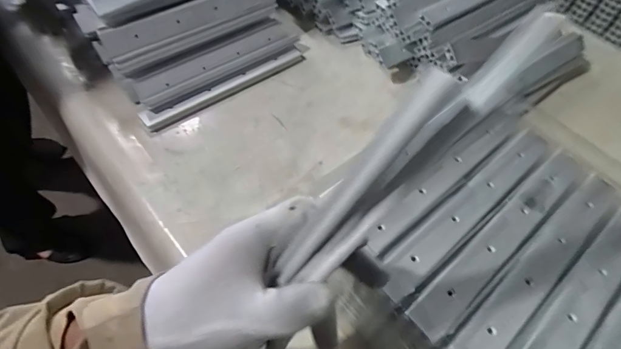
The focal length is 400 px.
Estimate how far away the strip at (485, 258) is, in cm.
36.9
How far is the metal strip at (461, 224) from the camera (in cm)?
38.2
